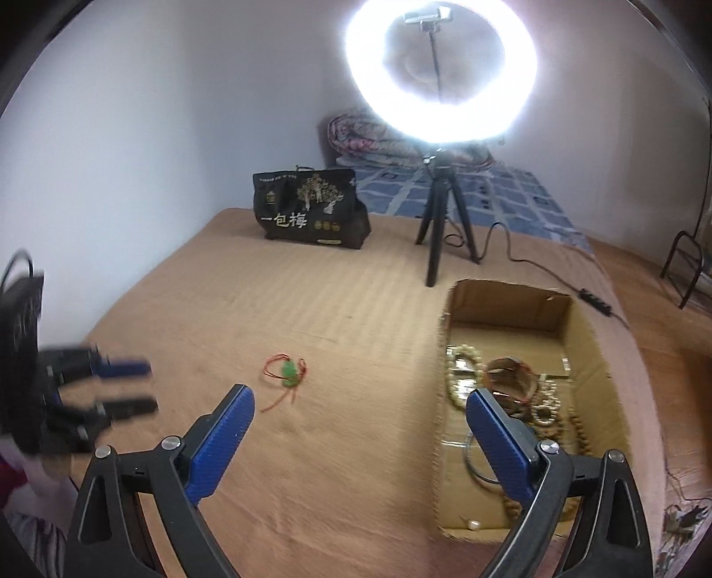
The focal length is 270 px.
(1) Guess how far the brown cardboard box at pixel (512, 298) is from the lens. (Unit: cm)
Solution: 29.0
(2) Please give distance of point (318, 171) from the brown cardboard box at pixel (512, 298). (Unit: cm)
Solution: 36.8
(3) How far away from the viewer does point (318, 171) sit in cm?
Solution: 43.1
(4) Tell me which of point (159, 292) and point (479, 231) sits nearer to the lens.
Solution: point (159, 292)
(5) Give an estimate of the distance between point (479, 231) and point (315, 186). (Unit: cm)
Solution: 35.2
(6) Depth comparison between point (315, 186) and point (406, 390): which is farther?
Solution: point (315, 186)
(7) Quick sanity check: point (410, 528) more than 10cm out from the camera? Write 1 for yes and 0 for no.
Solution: 1
